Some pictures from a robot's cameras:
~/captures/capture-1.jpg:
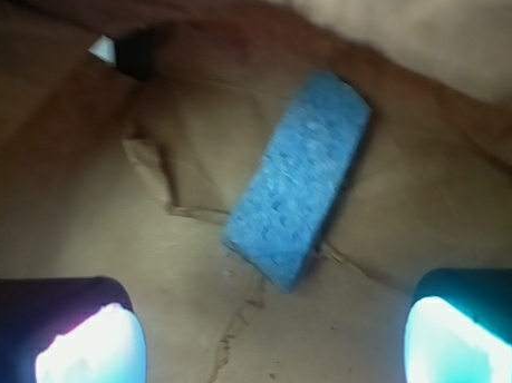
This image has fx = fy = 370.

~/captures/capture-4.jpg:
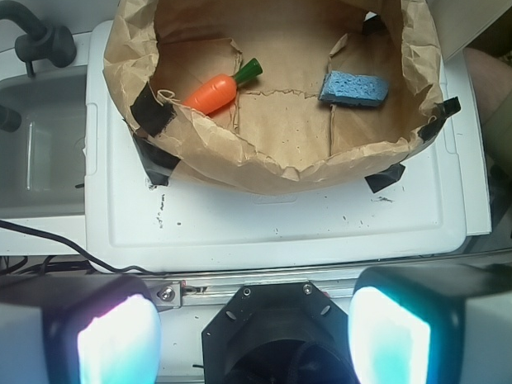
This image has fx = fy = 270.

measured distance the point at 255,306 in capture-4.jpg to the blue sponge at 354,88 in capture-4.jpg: 241 mm.
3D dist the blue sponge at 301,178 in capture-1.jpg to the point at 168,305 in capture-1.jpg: 71 mm.
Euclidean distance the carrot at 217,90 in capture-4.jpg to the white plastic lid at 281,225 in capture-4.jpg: 156 mm.
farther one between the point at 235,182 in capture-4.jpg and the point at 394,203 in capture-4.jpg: The point at 394,203 in capture-4.jpg.
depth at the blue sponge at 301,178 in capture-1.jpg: 116 mm.
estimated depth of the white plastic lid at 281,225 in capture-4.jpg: 287 mm.
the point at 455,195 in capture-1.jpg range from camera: 128 mm.
